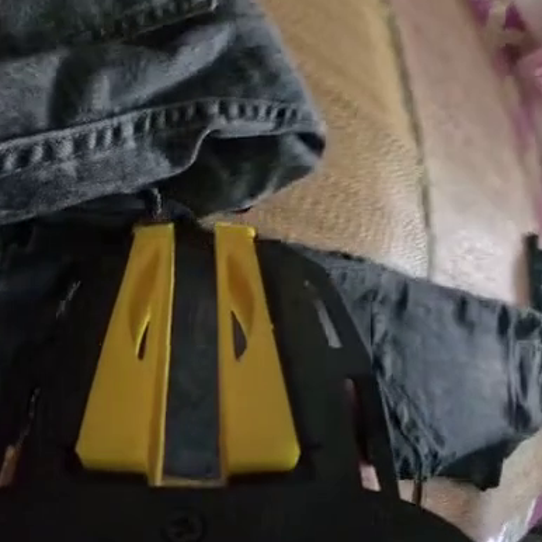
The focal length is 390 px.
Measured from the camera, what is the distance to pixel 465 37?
54.58 inches

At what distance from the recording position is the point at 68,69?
0.151 metres

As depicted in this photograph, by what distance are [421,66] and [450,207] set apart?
37.8cm

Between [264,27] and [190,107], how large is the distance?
9.3cm

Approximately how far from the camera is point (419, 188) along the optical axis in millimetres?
658

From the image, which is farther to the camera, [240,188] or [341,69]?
[341,69]

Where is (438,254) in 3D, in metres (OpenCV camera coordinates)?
(0.295, -0.022, 0.674)

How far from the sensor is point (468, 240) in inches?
31.54

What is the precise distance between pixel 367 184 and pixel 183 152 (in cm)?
37.5

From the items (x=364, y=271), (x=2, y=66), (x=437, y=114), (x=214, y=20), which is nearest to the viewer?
(x=2, y=66)

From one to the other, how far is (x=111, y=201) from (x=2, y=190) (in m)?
0.080

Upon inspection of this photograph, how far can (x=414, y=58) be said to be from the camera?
0.845 metres

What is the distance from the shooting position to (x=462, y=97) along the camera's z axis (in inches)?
41.51

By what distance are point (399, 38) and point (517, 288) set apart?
2.397 ft

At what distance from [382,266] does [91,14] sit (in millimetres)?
441

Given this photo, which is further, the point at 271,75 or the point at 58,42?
the point at 271,75

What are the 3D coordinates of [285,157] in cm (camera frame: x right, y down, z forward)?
(1.1, -7.6, 26.5)

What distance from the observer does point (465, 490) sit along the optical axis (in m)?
0.655

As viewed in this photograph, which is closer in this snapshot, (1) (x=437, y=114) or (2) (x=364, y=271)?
(2) (x=364, y=271)

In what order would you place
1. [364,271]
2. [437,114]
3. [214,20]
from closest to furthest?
[214,20], [364,271], [437,114]

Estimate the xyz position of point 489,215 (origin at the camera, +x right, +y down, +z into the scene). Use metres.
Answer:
(0.573, -0.128, 0.961)

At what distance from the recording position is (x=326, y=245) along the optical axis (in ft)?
1.487

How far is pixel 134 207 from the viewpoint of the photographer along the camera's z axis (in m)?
0.218
